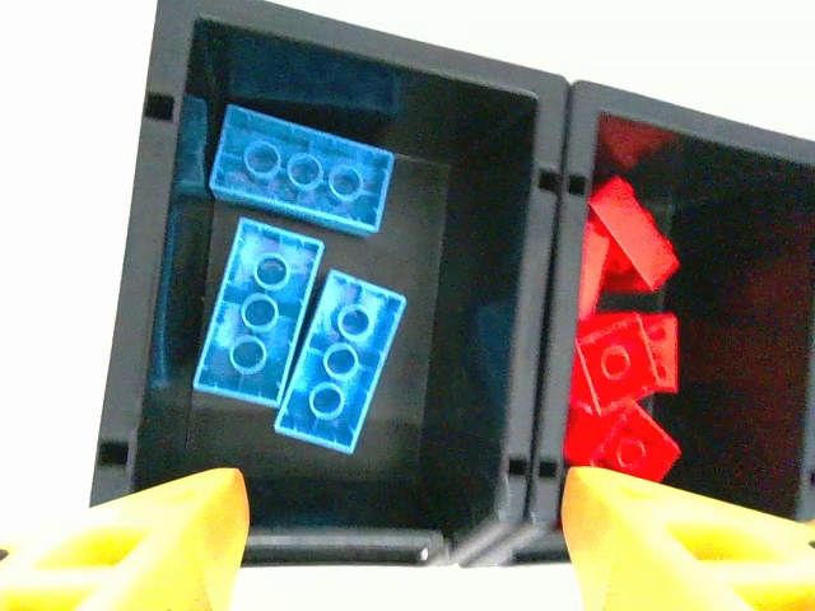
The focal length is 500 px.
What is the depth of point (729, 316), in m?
0.22
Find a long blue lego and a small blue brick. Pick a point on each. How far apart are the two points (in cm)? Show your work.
Long blue lego: pixel (282, 166), depth ~ 19.0 cm
Small blue brick: pixel (344, 355), depth ~ 19.3 cm
Offset across the image ~ 7.6 cm
Depth offset = 19.3 - 19.0 = 0.3 cm
Straight-line distance = sqrt(offset across the image**2 + depth offset**2) = sqrt(7.6**2 + 0.3**2) = 7.6 cm
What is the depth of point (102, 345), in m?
0.20
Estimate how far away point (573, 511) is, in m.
0.09
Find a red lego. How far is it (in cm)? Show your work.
Location: (641, 261)
Opposite edges: (625, 182), (643, 291)
Apparent span = sqrt((643 - 625)**2 + (291 - 182)**2) = 110 px
Real span ~ 4.8 cm
Distance = focal length * real span / apparent span = 500 * 4.8 / 110 = 21.8 cm
